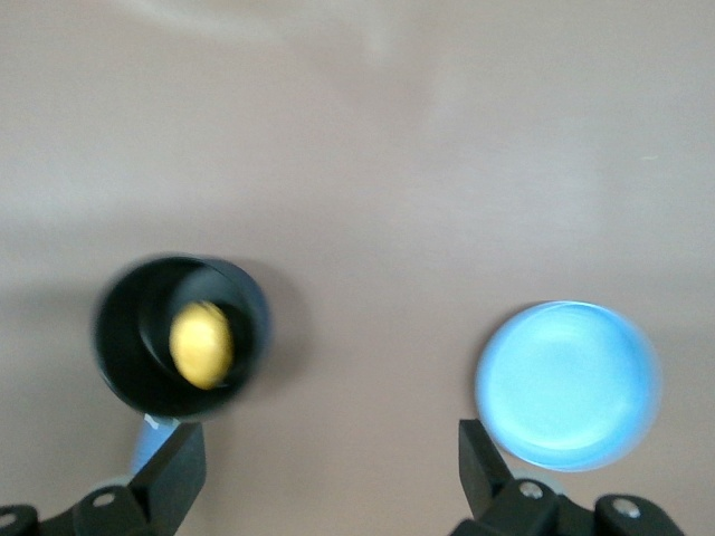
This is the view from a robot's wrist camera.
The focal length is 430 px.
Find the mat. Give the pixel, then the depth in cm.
I don't see the mat anywhere in the frame.

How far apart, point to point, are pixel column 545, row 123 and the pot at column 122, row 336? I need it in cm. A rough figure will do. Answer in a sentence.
The actual distance between pixel column 545, row 123 and the pot at column 122, row 336 is close to 53 centimetres.

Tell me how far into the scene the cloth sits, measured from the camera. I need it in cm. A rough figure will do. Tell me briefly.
The camera can't see the cloth from here.

